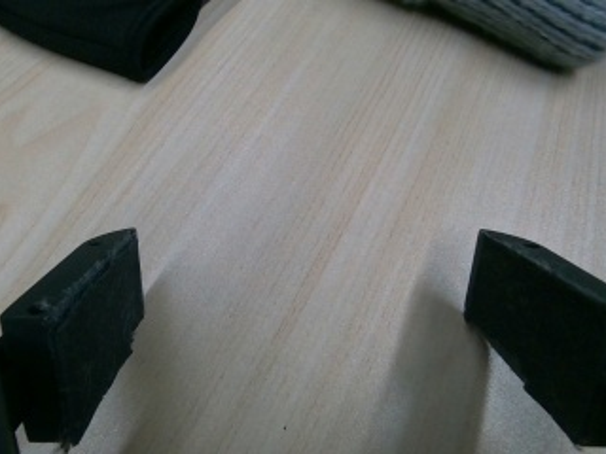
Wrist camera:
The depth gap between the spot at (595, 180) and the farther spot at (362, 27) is 2.7 centimeters.
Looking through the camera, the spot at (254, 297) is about 10.5 centimeters away.
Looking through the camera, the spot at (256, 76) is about 14.2 centimeters away.
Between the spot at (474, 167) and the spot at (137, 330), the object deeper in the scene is the spot at (474, 167).
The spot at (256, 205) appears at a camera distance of 11.8 centimeters.
